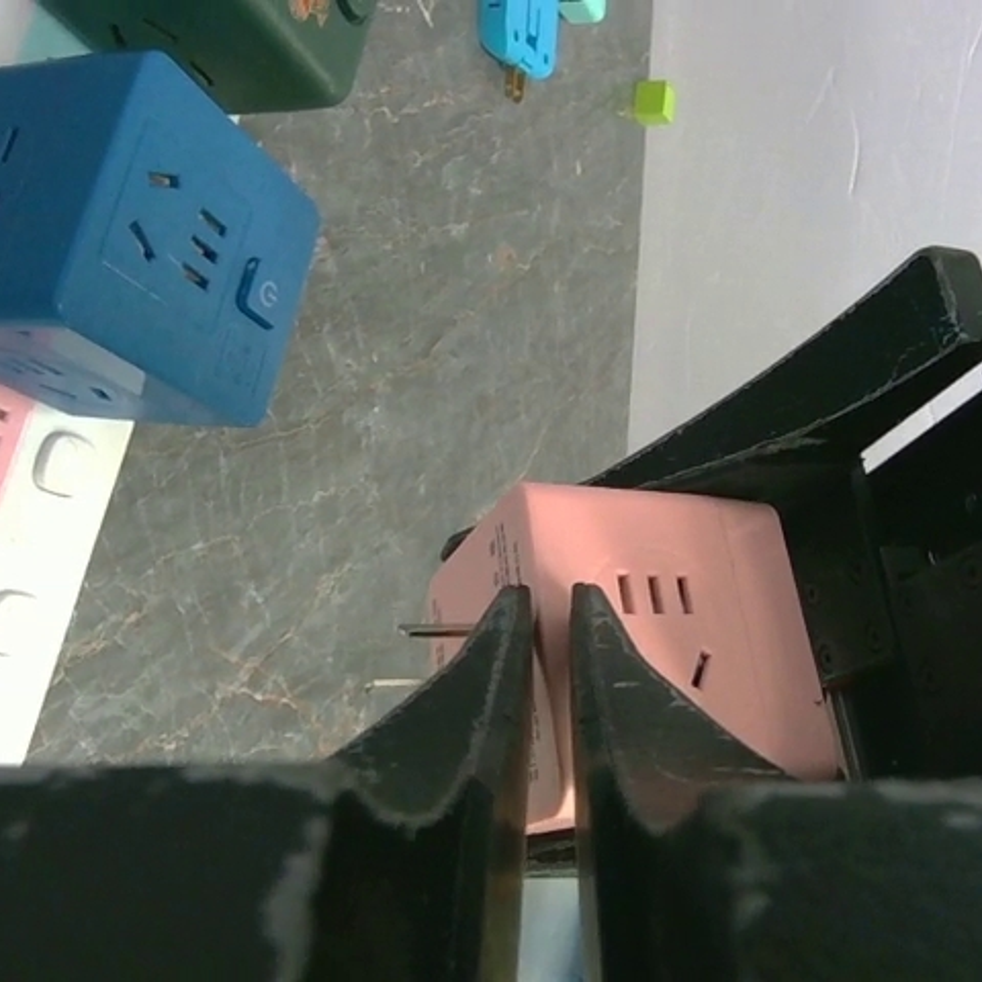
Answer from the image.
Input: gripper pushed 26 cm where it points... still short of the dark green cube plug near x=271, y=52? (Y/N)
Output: N
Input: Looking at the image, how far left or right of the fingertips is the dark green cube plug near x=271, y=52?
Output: Roughly 64 mm to the left.
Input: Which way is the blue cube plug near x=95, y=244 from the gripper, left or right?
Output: left
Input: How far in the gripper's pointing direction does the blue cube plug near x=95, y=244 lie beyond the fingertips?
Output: 57 mm forward.
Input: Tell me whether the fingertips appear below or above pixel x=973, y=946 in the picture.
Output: The fingertips appear above pixel x=973, y=946 in the picture.
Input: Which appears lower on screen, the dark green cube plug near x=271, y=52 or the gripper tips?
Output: The gripper tips are lower in the picture.
